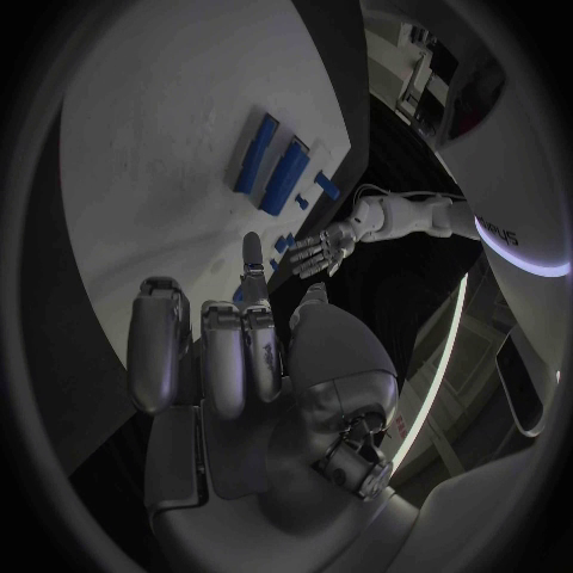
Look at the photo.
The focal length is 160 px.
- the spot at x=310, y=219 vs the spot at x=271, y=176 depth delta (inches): 10.9
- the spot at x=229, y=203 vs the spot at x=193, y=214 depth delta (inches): 1.1
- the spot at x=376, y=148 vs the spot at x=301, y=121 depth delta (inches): 31.1
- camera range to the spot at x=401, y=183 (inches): 36.0
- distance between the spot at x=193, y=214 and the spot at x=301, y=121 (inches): 5.1
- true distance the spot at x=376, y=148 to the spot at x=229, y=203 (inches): 52.4
